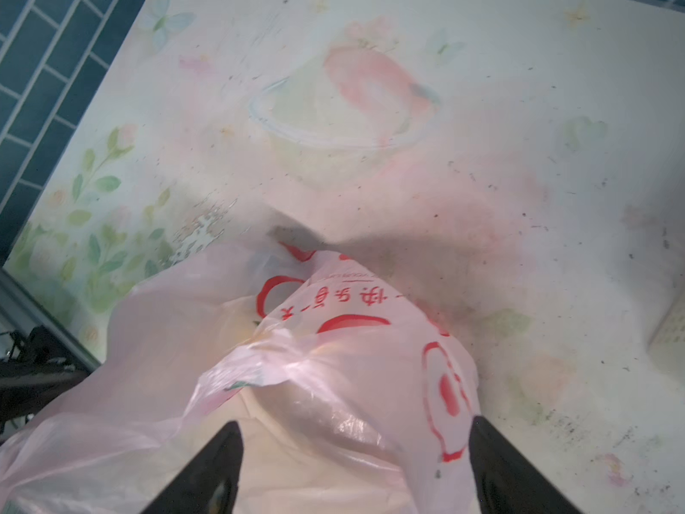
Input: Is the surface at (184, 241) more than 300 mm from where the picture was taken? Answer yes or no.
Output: Yes.
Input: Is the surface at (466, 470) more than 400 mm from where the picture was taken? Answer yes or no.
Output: No.
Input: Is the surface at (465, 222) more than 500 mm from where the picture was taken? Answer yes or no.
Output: No.
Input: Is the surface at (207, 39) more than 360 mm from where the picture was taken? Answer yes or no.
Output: Yes.
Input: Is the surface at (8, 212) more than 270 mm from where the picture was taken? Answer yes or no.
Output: Yes.
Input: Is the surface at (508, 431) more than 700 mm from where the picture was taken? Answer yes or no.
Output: No.
